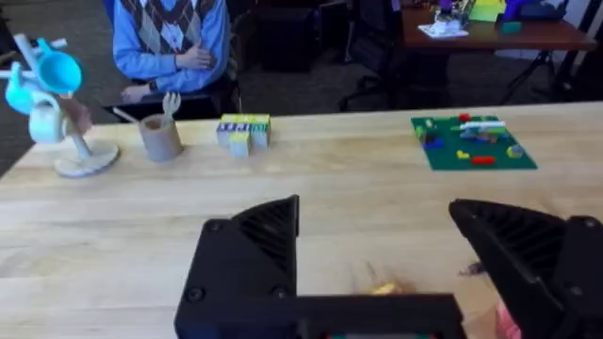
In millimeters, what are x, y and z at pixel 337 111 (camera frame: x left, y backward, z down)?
(-268, -2354, -424)

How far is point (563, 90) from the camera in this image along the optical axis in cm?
226.9

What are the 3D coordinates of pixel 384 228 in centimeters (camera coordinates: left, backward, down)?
(-11.3, -45.1, 7.2)

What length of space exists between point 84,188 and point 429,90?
1.436 metres

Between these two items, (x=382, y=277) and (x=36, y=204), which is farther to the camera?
(x=36, y=204)

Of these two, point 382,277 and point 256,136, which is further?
point 256,136

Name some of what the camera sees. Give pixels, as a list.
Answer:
- yellowish pen [384,288]

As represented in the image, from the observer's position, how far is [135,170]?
552mm

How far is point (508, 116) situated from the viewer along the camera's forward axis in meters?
0.650

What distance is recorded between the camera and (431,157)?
1.825 feet

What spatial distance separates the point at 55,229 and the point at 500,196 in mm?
616

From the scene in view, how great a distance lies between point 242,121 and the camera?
0.603 meters

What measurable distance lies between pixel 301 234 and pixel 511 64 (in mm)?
3178

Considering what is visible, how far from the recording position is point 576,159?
548 mm

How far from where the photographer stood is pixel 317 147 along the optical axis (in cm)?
58.8

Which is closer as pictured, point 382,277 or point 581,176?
point 382,277

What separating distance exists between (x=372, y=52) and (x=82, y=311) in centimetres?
194.5

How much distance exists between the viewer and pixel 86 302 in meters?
0.378
